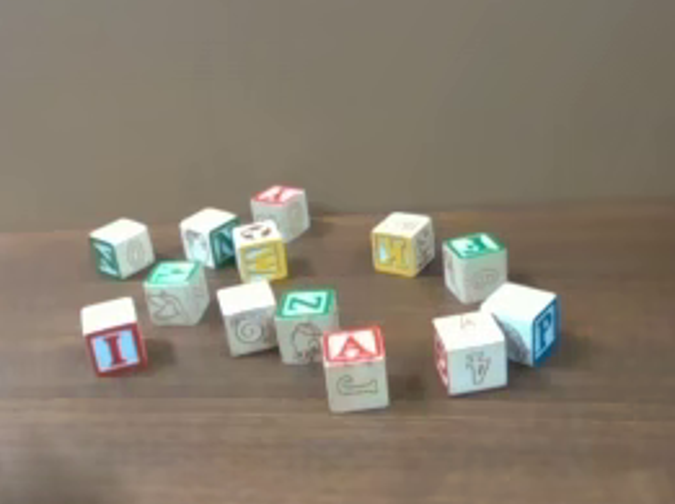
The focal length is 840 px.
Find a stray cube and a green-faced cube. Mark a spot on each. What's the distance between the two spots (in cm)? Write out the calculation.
Stray cube: at (474, 363), depth ≈ 41.6 cm
Green-faced cube: at (306, 311), depth ≈ 45.9 cm
Difference across the image ≈ 8.8 cm
Depth difference = 45.9 - 41.6 = 4.3 cm
Distance = √(difference across the image² + depth difference²) = √(8.8² + 4.3²) = 9.8 cm
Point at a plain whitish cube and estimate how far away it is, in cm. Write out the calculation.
Location: (244, 298)
Edge pixels: (243, 284), (256, 350)
Span in the image = √((256 - 243)² + (350 - 284)²) = 67 px
Physical span ≈ 3.9 cm
Depth = focal length × physical span / span in the image = 840 × 3.9 / 67 = 48.9 cm
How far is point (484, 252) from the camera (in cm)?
49.8
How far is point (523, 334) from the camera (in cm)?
43.0
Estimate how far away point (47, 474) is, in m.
0.407
